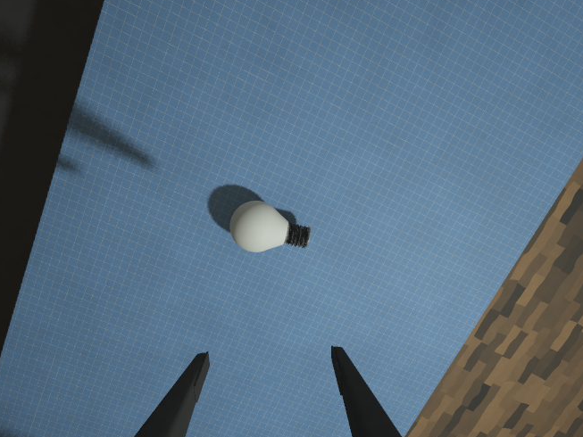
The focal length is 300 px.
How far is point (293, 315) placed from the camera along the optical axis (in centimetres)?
38.5

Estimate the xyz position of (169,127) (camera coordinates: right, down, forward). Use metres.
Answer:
(-0.133, -0.098, 0.333)

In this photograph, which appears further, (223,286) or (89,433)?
(89,433)

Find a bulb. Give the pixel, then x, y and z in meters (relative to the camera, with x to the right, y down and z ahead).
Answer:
(265, 228), at (-0.026, 0.011, 0.306)

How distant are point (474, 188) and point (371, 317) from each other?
20.1cm

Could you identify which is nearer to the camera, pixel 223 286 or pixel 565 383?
pixel 223 286

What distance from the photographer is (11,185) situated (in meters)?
0.641

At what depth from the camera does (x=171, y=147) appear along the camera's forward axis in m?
0.337

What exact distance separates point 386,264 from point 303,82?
23.3cm

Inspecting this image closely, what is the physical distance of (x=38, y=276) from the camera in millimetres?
357

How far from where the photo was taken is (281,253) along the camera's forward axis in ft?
1.208

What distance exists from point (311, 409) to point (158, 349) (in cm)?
22.3

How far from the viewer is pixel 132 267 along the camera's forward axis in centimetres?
36.1

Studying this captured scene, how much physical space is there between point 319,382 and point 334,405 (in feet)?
0.145

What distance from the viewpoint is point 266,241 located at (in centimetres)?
31.1

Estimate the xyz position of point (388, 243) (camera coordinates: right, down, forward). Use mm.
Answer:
(119, 31, 373)

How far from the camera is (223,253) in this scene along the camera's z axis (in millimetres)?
364

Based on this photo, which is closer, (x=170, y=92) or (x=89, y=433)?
(x=170, y=92)
